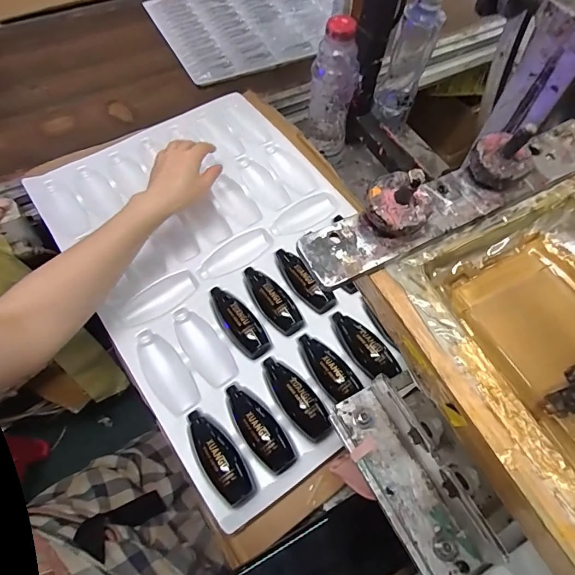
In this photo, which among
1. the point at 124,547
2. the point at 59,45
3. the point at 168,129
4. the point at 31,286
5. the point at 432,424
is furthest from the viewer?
the point at 59,45

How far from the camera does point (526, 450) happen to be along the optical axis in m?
0.169

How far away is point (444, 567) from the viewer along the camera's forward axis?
11.15 inches

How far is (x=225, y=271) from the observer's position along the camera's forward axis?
0.548 m

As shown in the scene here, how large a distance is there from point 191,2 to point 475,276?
1.039 m

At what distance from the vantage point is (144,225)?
48.3 cm

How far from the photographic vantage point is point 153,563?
1.487 ft

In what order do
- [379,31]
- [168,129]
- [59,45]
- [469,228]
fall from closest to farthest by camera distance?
[469,228]
[379,31]
[168,129]
[59,45]

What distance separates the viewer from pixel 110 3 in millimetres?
999

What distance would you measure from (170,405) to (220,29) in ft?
2.733

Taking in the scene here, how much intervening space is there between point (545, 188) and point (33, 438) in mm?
1440

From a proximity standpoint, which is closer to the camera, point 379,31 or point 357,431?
point 357,431

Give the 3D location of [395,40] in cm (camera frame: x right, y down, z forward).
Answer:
(14.8, -34.0, 57.1)

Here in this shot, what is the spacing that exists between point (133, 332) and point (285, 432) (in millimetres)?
218

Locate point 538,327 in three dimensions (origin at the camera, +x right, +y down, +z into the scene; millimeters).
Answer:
(133, 21, 221)

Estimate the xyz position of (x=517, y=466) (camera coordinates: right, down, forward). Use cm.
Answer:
(9.2, 7.2, 16.6)

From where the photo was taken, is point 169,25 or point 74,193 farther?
point 169,25

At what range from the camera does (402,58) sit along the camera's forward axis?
582 millimetres

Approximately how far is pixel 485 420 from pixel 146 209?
0.421 meters

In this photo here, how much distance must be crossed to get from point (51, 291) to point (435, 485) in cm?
38.6

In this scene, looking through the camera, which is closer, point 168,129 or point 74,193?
point 74,193

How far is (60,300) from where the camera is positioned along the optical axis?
16.47 inches

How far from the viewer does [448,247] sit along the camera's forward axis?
217mm
